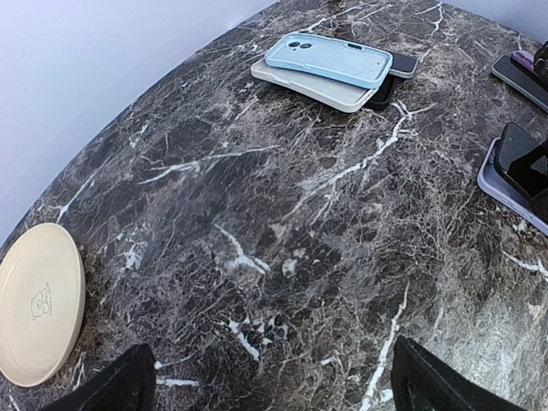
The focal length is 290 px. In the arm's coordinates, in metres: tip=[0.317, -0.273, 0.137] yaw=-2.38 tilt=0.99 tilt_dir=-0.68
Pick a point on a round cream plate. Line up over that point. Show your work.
Round cream plate: at (43, 280)
Going straight down, the gripper lands at: (304, 366)
Error right in the picture ~ -0.306 m
Error up in the picture ~ 0.071 m
Picture right, in the arm's axes = (cos(yaw), sin(yaw)) = (cos(-2.38), sin(-2.38)) = (-0.724, -0.690)
Picture up, in the arm's axes = (-sin(yaw), cos(yaw)) = (0.690, -0.724)
Move = error right * picture right + error up * picture up = -0.306 * (-0.724, -0.690) + 0.071 * (0.690, -0.724) = (0.271, 0.160) m
New position = tip + move = (0.317, -0.273) + (0.271, 0.160) = (0.588, -0.113) m
Length of the move = sqrt(0.271**2 + 0.160**2) = 0.315 m
Lined up before moving (within 0.02 m)? 0.315 >= 0.02, so no
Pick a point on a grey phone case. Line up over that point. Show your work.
Grey phone case: at (491, 183)
Going straight down, the gripper lands at: (304, 366)
Error right in the picture ~ 0.192 m
Error up in the picture ~ 0.130 m
Picture right, in the arm's axes = (cos(yaw), sin(yaw)) = (cos(-2.38), sin(-2.38)) = (-0.724, -0.690)
Picture up, in the arm's axes = (-sin(yaw), cos(yaw)) = (0.690, -0.724)
Move = error right * picture right + error up * picture up = 0.192 * (-0.724, -0.690) + 0.130 * (0.690, -0.724) = (-0.049, -0.227) m
New position = tip + move = (0.317, -0.273) + (-0.049, -0.227) = (0.268, -0.500) m
Length of the move = sqrt((-0.049)**2 + (-0.227)**2) = 0.232 m
Lined up before moving (within 0.02 m)? 0.232 >= 0.02, so no
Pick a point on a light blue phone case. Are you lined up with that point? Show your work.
Light blue phone case: at (362, 66)
Going straight down, the gripper lands at: (304, 366)
Error right in the picture ~ 0.095 m
Error up in the picture ~ 0.292 m
Picture right, in the arm's axes = (cos(yaw), sin(yaw)) = (cos(-2.38), sin(-2.38)) = (-0.724, -0.690)
Picture up, in the arm's axes = (-sin(yaw), cos(yaw)) = (0.690, -0.724)
Move = error right * picture right + error up * picture up = 0.095 * (-0.724, -0.690) + 0.292 * (0.690, -0.724) = (0.133, -0.277) m
New position = tip + move = (0.317, -0.273) + (0.133, -0.277) = (0.450, -0.550) m
Length of the move = sqrt(0.133**2 + (-0.277)**2) = 0.307 m
Lined up (within 0.02 m)? 0.307 >= 0.02, so no
